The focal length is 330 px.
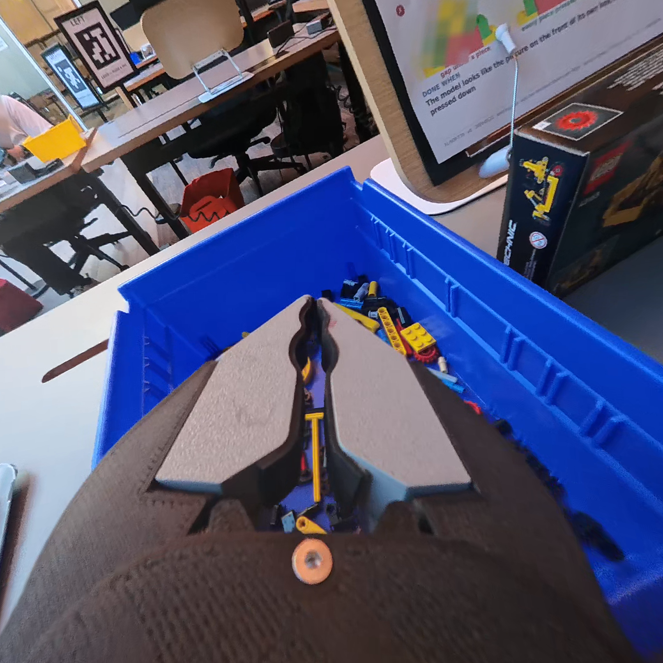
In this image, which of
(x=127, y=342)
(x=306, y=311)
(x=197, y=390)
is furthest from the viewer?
(x=127, y=342)

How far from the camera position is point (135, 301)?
0.264m

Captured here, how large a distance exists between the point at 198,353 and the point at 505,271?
266mm

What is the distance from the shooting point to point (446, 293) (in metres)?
0.202

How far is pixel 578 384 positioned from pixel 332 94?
6.945 ft

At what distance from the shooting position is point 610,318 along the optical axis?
236 millimetres

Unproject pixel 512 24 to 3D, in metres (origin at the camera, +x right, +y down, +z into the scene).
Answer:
(0.135, -0.231, 0.256)

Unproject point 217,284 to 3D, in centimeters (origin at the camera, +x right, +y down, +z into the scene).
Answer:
(-10.0, -4.1, 28.5)

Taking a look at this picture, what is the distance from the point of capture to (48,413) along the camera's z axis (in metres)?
0.346

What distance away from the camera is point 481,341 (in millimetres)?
192

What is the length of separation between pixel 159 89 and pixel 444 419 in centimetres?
470.8

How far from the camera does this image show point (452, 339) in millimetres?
222

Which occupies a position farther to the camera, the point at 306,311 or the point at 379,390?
the point at 306,311

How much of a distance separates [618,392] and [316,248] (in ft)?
0.761

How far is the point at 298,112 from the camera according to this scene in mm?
1953

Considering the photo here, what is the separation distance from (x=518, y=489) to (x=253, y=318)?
0.917 ft

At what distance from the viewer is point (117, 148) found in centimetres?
124.4

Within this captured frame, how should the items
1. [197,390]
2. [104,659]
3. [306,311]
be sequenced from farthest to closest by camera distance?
[306,311]
[197,390]
[104,659]

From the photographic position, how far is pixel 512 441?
0.200 m

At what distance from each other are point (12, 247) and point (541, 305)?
233.7 cm

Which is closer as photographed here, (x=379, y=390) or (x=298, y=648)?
(x=298, y=648)

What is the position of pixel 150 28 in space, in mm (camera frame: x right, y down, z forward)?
(-626, -1042, 1107)
